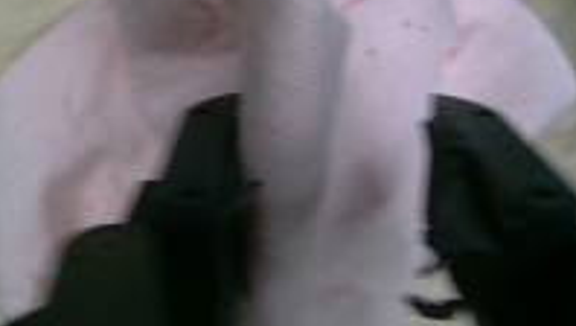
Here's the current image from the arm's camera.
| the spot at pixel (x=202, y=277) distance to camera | 7.7 centimetres |
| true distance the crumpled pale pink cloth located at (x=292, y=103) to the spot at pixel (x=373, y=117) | 1.7 centimetres |
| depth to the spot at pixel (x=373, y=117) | 9.8 centimetres |
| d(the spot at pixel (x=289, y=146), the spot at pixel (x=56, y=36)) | 6.9 centimetres |
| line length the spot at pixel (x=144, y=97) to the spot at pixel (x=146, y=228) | 6.0 centimetres |
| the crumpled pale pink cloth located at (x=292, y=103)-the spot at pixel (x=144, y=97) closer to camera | The crumpled pale pink cloth located at (x=292, y=103) |
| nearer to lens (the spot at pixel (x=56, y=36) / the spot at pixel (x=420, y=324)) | The spot at pixel (x=56, y=36) |
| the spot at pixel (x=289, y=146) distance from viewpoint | 8.8 centimetres |
